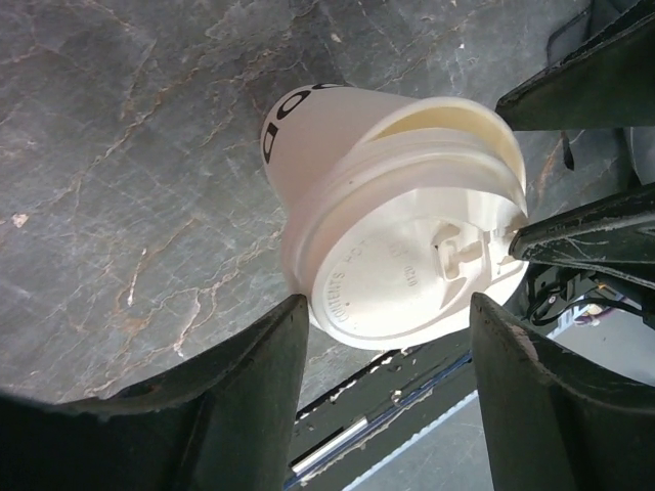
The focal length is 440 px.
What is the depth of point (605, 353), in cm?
56.5
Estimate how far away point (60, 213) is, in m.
0.192
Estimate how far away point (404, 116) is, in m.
0.132
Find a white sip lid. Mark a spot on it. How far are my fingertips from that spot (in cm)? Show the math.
Where the fingertips would meet: pixel (387, 302), depth ≈ 14.9 cm
White sip lid: pixel (402, 227), depth ≈ 13.2 cm
Ahead = object depth − fingertip depth = 13.2 − 14.9 = -1.7 cm
Right of the fingertips ≈ 0.5 cm
Down from the fingertips ≈ -2.4 cm
Total distance = √(ahead² + right² + down²) = √((-1.7)² + 0.5² + (-2.4)²) = 3.0 cm
